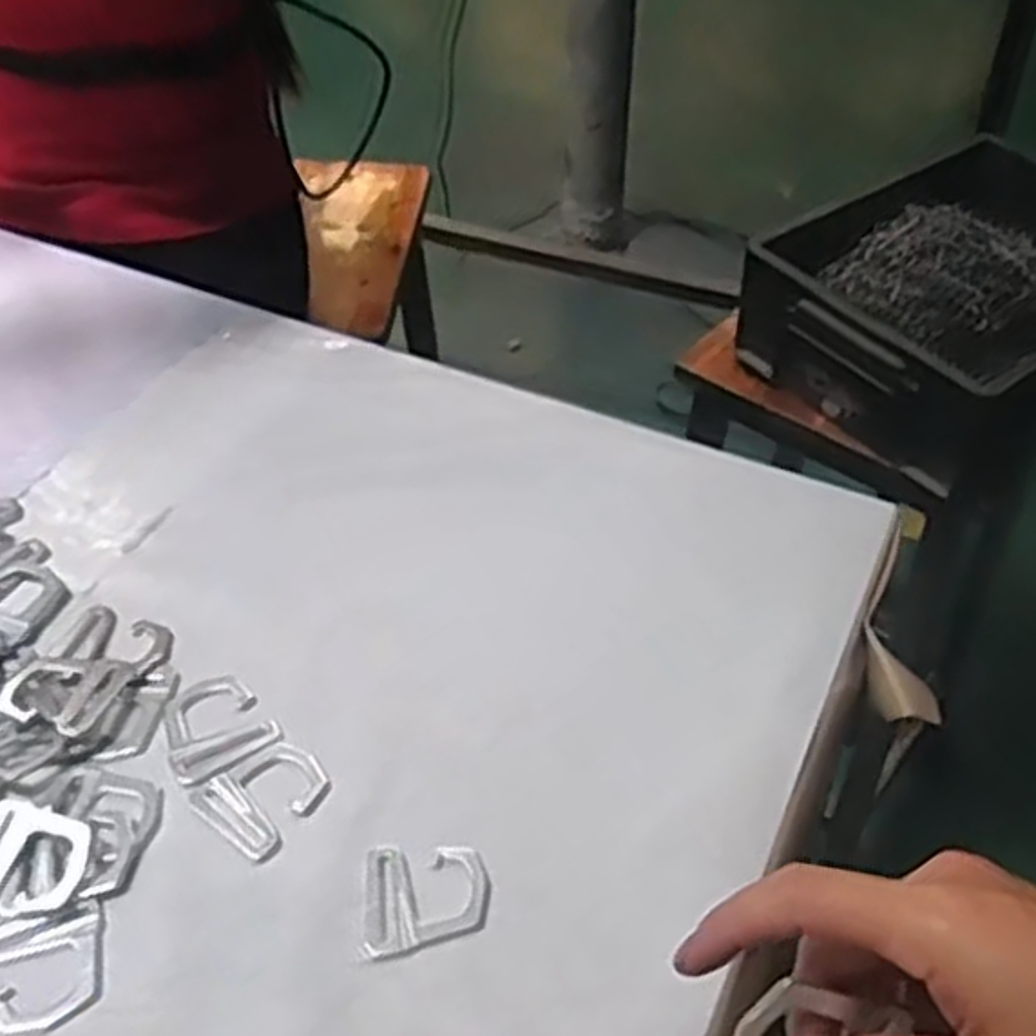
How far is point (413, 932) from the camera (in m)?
0.49
